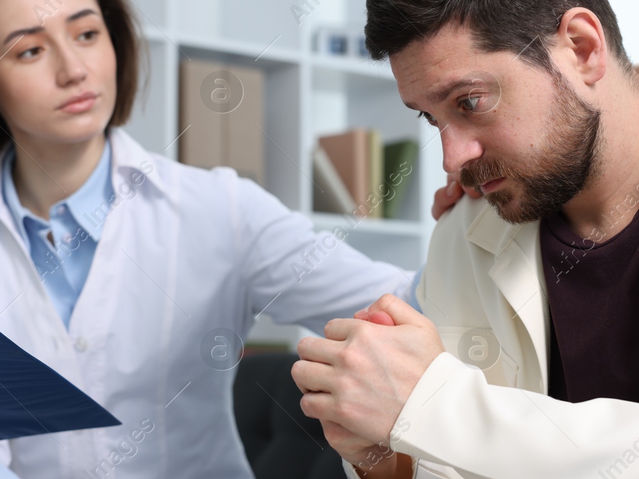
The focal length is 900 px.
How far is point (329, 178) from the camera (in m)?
2.967
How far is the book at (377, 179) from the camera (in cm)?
303.3
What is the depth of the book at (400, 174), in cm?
310.4
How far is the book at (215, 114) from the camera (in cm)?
277.7
